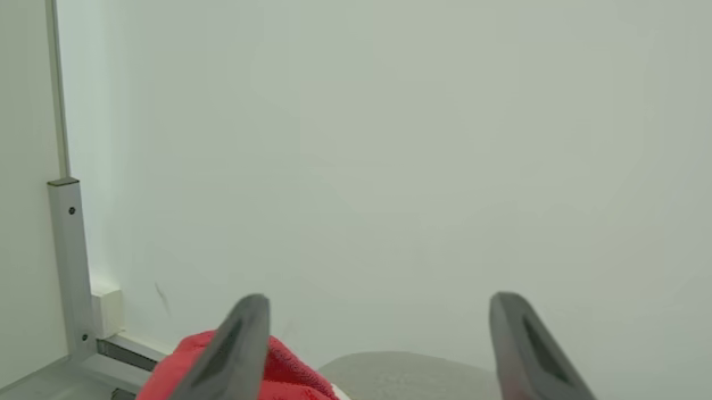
> Give me the depth of the surface at [408, 381]. (Unit: centimetres)
43.2 centimeters
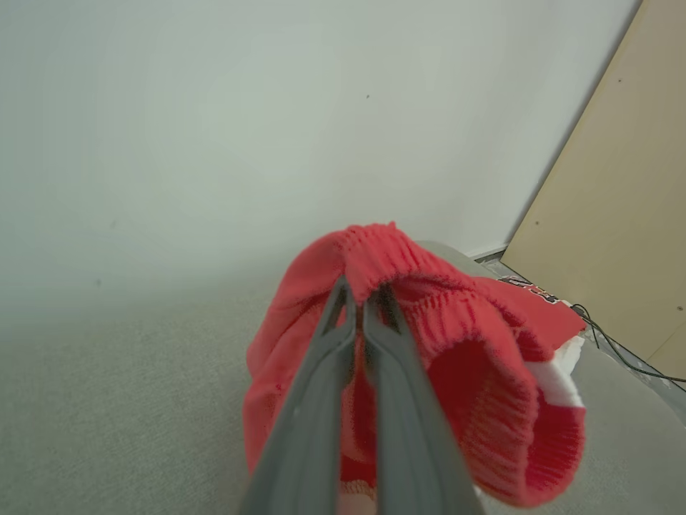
> Give me the depth of the surface at [145, 105]. (Unit: centimetres)
37.5 centimeters
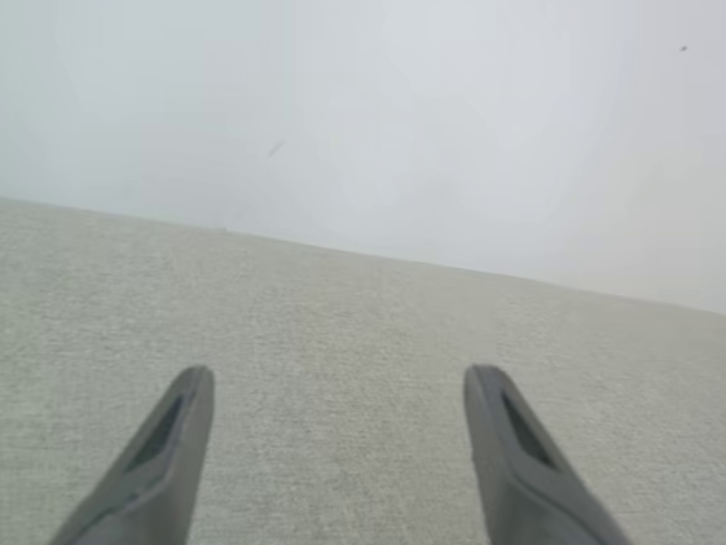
> Give me the depth of the surface at [20, 436]. (Unit: centimetres)
17.1 centimeters
